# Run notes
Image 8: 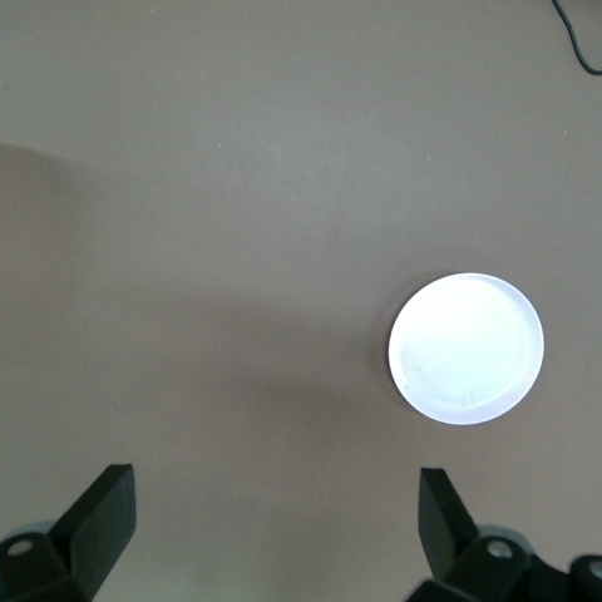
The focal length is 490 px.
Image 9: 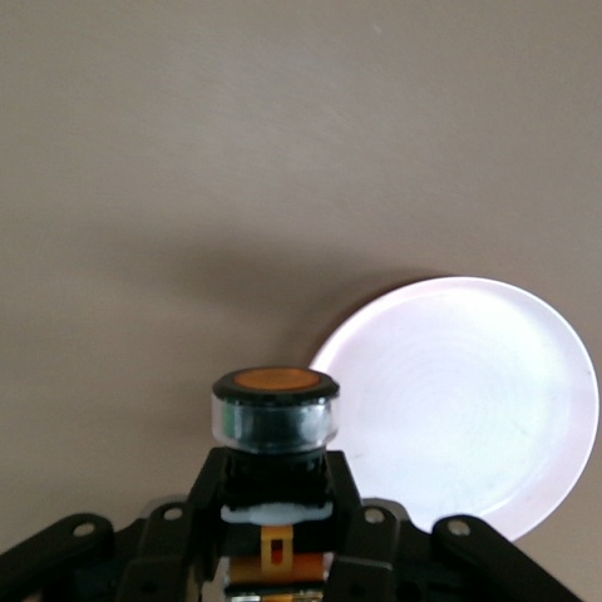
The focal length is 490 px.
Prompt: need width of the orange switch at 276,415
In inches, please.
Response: approx. 1.3 inches

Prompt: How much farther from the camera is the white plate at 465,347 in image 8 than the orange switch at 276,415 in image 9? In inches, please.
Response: 18.3 inches

